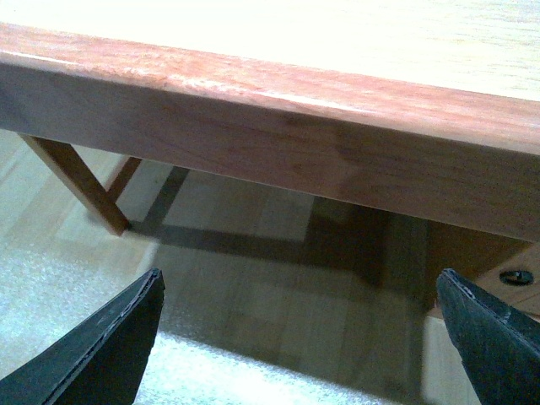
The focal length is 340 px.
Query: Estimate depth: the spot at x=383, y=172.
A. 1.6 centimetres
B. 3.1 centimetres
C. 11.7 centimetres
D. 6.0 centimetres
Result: C.
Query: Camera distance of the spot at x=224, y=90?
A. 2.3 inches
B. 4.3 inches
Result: B.
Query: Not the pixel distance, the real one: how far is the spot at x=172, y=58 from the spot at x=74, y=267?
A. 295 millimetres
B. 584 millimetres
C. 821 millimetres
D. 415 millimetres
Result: C.
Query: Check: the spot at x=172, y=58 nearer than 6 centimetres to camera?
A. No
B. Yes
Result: A.
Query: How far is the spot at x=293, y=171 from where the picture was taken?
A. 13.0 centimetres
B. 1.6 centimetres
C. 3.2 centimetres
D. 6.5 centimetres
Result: A.
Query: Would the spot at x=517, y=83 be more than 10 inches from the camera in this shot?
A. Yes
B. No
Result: B.
